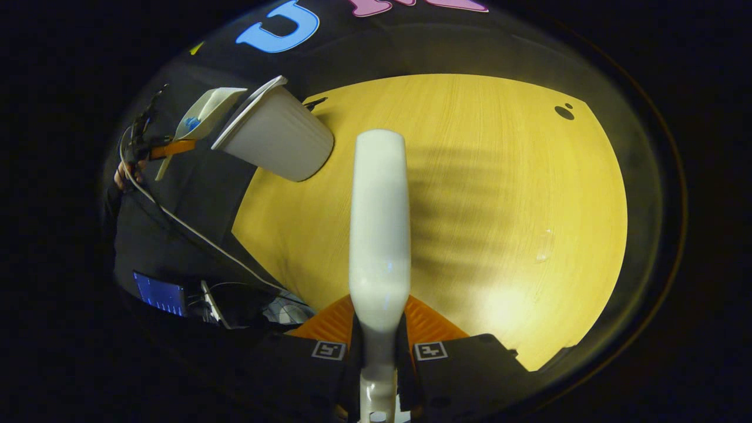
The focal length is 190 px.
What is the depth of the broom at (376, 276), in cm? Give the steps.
Actual span ≈ 3.3 cm
Edge pixels: (348, 276), (410, 276)
Span in the image = 410 - 348 = 62 px
Depth = focal length × actual span / span in the image = 190 × 3.3 / 62 = 10.1 cm
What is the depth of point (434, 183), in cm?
29.5
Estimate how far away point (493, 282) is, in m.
0.213
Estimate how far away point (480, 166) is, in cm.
26.6
